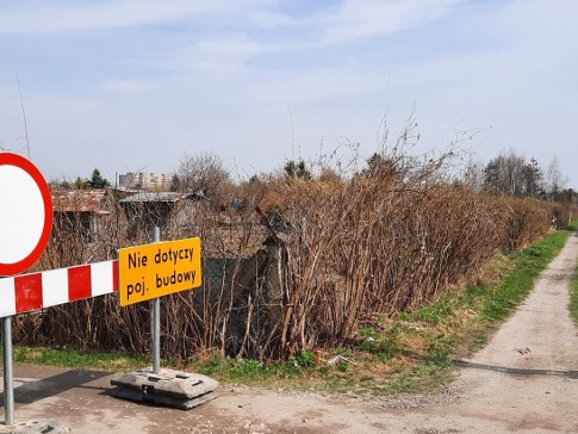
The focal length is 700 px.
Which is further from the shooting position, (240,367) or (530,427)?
(240,367)

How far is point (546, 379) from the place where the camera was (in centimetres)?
799

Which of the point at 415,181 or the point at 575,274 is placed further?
the point at 575,274

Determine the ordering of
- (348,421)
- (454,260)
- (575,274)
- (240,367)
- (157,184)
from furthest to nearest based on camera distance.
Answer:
(575,274) > (454,260) > (157,184) > (240,367) > (348,421)

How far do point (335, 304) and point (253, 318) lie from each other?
1118 mm

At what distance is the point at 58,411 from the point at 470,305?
963 cm

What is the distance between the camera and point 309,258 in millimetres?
8522

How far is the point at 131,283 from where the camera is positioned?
613cm

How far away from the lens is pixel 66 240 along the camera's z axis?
9.33m

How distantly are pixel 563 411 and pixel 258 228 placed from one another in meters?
4.05

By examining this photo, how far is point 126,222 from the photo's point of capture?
9.24m

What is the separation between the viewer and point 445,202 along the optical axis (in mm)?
14293

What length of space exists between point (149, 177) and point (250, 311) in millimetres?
2700

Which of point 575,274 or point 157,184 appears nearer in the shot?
point 157,184

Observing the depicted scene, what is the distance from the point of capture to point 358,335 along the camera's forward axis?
9.33m

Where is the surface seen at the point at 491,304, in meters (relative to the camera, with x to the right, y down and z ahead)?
(4.30, 1.87, 14.73)

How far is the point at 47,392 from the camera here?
6672mm

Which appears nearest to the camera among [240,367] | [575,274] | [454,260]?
[240,367]

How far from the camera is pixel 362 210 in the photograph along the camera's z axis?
9670mm

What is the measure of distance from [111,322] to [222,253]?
1719 mm

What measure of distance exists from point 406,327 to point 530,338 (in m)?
2.17

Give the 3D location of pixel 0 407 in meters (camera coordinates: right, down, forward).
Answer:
(-2.60, 1.72, 6.26)

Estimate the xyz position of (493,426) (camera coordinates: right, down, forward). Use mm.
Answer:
(1814, 1851, 6071)
